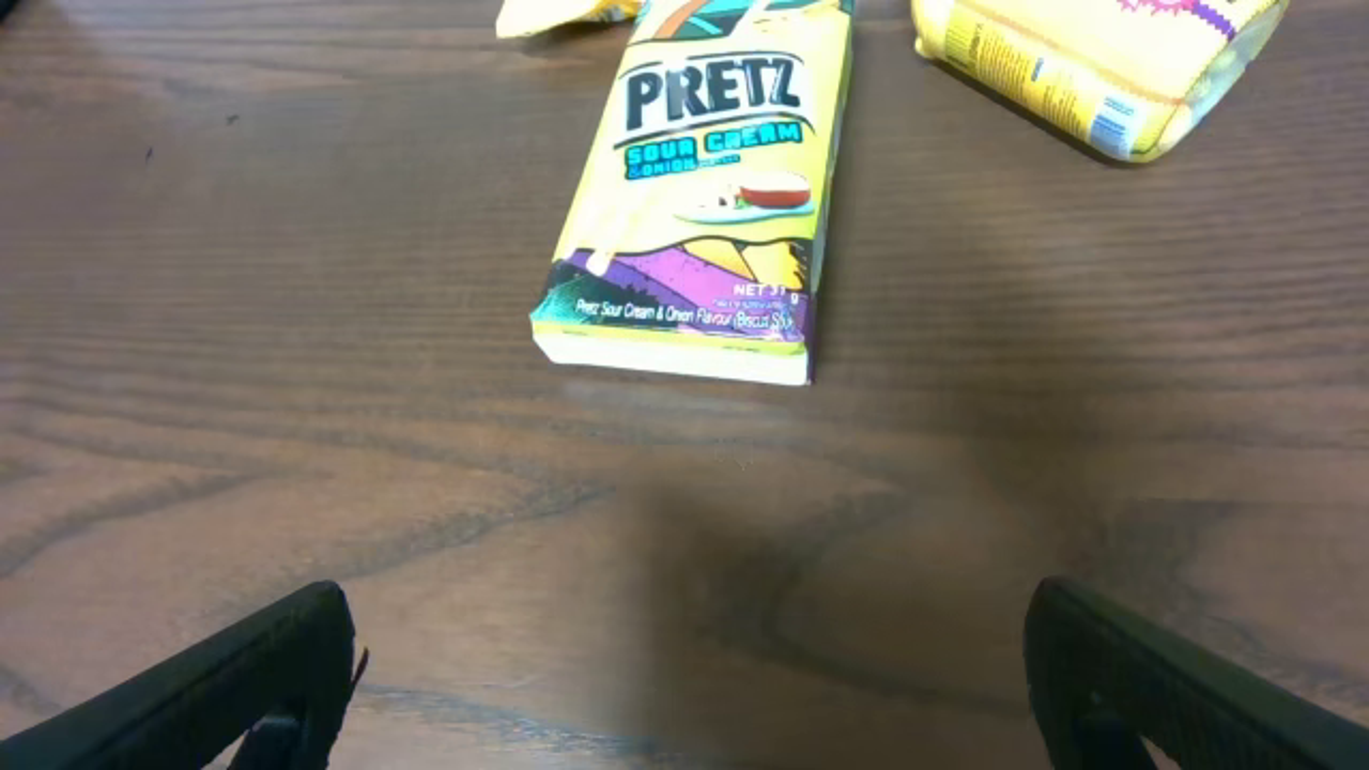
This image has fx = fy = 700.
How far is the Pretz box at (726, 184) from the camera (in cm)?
21.1
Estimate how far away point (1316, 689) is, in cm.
14.9
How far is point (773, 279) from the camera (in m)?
0.183
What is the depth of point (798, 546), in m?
0.178
